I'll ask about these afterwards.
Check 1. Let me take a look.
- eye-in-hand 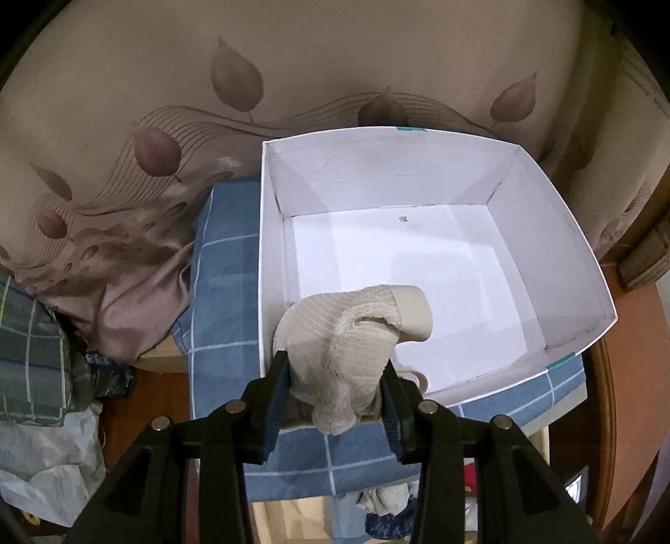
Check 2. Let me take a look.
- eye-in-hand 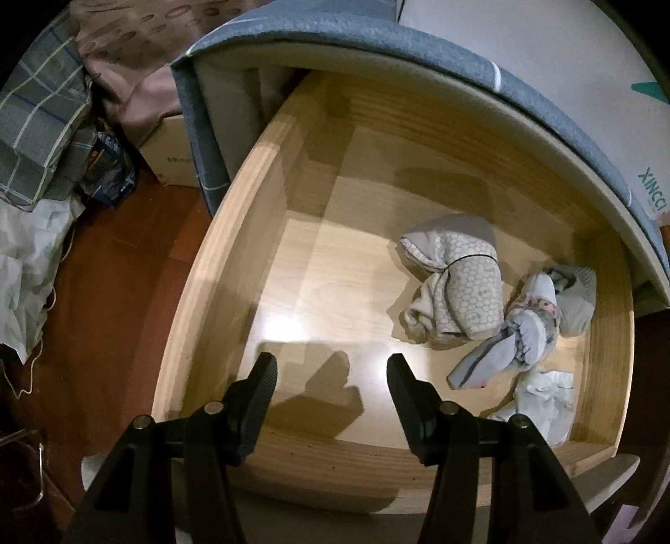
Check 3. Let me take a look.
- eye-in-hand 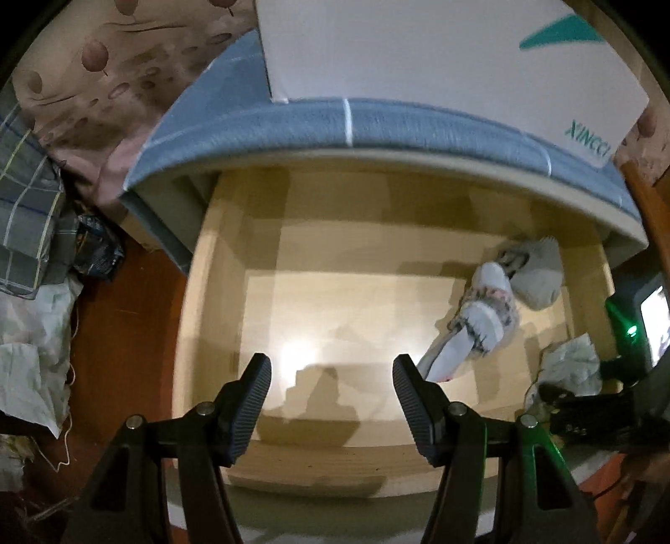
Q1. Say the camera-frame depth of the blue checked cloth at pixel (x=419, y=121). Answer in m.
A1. From the lens, the blue checked cloth at pixel (x=419, y=121) is about 0.108 metres away.

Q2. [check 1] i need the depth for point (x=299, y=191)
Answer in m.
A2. Point (x=299, y=191) has a depth from the camera of 0.246 metres.

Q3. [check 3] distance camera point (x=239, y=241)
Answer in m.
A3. From the lens, point (x=239, y=241) is about 0.215 metres away.

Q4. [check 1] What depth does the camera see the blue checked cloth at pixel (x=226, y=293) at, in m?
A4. Along the camera's viewing axis, the blue checked cloth at pixel (x=226, y=293) is 0.265 metres out.

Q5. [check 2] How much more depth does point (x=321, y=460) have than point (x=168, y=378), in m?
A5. Relative to point (x=168, y=378), point (x=321, y=460) is further back by 0.024 metres.

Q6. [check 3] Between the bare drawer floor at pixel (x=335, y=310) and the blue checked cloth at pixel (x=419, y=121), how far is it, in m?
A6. The vector from the blue checked cloth at pixel (x=419, y=121) to the bare drawer floor at pixel (x=335, y=310) has a length of 0.165 metres.

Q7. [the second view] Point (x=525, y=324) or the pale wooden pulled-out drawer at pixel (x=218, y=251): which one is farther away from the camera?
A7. Seen from the camera, of point (x=525, y=324) and the pale wooden pulled-out drawer at pixel (x=218, y=251) the further one is point (x=525, y=324).

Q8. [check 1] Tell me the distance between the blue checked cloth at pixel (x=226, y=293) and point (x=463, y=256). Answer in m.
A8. From the blue checked cloth at pixel (x=226, y=293) to point (x=463, y=256) it is 0.261 metres.

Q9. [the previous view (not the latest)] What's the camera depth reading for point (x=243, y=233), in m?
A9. Point (x=243, y=233) sits 0.121 metres from the camera.

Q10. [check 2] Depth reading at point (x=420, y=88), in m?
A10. The distance from the camera to point (x=420, y=88) is 0.077 metres.

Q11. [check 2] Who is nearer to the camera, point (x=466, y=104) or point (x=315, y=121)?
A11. Looking at point (x=466, y=104) and point (x=315, y=121), the camera sits closer to point (x=466, y=104).

